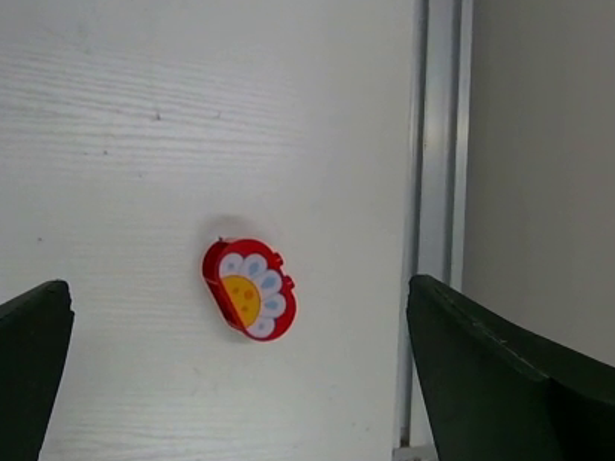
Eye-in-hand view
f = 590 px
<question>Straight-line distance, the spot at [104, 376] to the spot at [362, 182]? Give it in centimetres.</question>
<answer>20.9 centimeters</answer>
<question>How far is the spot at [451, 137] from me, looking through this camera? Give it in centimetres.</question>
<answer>45.2 centimeters</answer>
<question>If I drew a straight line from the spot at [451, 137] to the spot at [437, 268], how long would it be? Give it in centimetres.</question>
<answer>9.9 centimeters</answer>
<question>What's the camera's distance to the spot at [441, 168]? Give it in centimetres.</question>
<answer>44.6 centimeters</answer>
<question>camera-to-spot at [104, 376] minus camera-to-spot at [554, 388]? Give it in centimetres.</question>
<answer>25.9 centimeters</answer>
